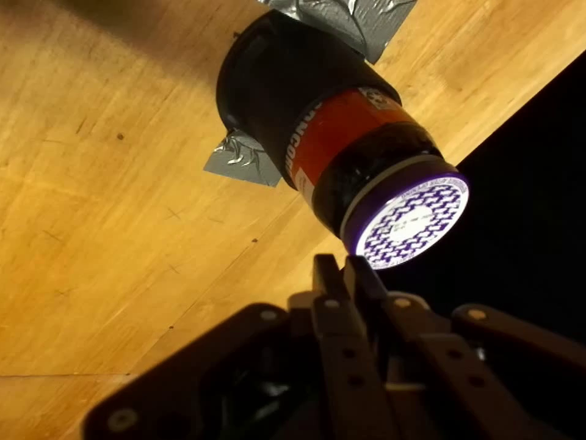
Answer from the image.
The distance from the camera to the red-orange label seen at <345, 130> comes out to 21.9 cm.
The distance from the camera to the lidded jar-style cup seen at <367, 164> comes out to 20.7 cm.
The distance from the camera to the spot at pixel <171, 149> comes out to 29.5 cm.
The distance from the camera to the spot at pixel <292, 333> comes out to 12.2 cm.
